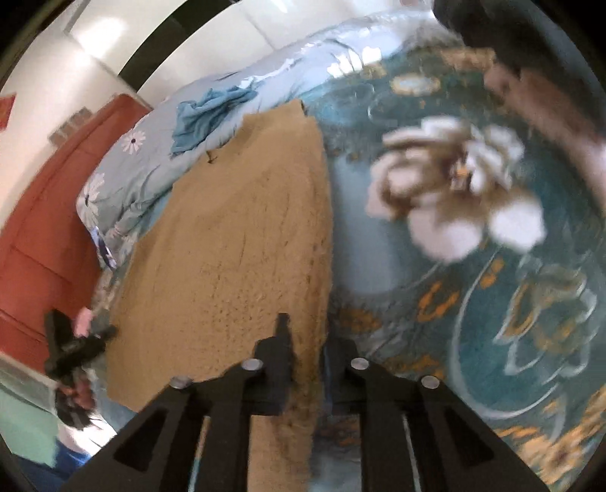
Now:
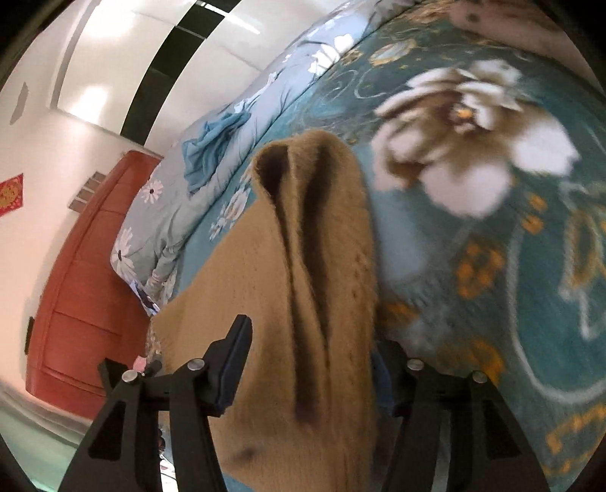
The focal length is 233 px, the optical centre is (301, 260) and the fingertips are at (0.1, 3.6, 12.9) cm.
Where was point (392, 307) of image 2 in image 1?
[358, 312]
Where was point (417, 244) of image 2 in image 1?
[391, 269]
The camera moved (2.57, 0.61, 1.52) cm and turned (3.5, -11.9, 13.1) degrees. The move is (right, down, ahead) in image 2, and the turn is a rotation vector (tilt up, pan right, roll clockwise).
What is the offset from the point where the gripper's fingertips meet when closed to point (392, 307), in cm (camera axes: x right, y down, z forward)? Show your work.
Same point in image 1: (358, 312)
Lens distortion: small
With the camera's turn undone = (358, 312) rotated by (-3.5, 11.9, -13.1) degrees = (427, 310)
Disparity in x = 427 - 392 = 35 px
Pixels from centre = 427 - 301 = 126 px
Depth = (focal length * move right - pixels from centre * move ahead) / disparity = (233 * 2.57 - 126 * 1.52) / 35 = (598.81 - 191.52) / 35 = 407.29 / 35 = 11.6 cm
Right of the camera ≈ 4.9 cm
Down from the camera ≈ 2.5 cm
From the fingertips = (right, down, depth) - fingertips = (4.9, 2.5, 11.6) - (0.1, 3.6, 12.9) = (4.8, -1.1, -1.3) cm
Is that point where the fingertips would close? maybe
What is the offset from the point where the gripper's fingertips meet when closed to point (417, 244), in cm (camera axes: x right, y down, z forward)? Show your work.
Same point in image 1: (391, 269)
Lens distortion: too large to triangulate
Depth ≈ 11.1 cm
Right of the camera ≈ 6.0 cm
Down from the camera ≈ -0.8 cm
From the fingertips = (right, down, depth) - fingertips = (6.0, -0.8, 11.1) - (0.1, 3.6, 12.9) = (5.9, -4.4, -1.8) cm
Is that point where the fingertips would close? no
